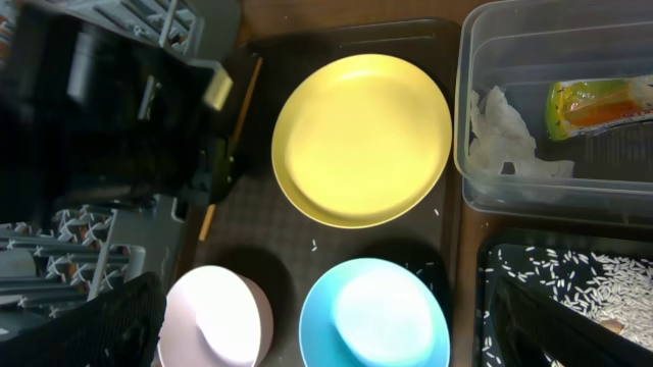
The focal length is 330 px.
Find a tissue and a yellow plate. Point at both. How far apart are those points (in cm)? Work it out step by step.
Tissue: at (502, 146), depth ~ 28.0 cm
Yellow plate: at (361, 141), depth ~ 34.9 cm
Difference across the image ~ 11.2 cm
Depth difference = 34.9 - 28.0 = 6.9 cm
Straight-line distance = sqrt(difference across the image**2 + depth difference**2) = sqrt(11.2**2 + 6.9**2) = 13.2 cm
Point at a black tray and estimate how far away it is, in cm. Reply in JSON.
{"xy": [263, 234], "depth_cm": 36.4}
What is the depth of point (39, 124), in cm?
18.1
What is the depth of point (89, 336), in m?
0.069
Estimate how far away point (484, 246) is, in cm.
28.5
